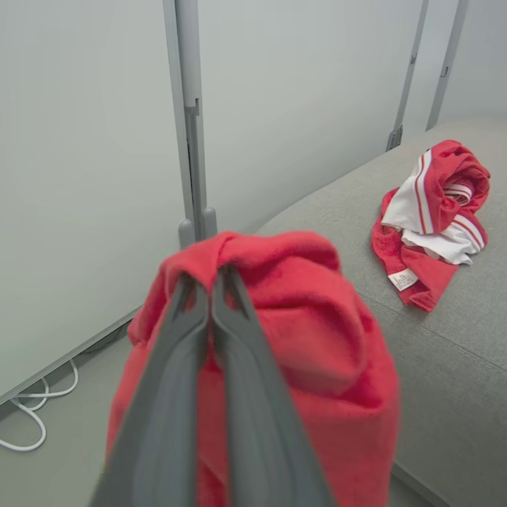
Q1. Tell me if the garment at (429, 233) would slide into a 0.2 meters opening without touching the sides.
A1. yes

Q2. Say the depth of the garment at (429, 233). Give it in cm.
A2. 46 centimeters, roughly.

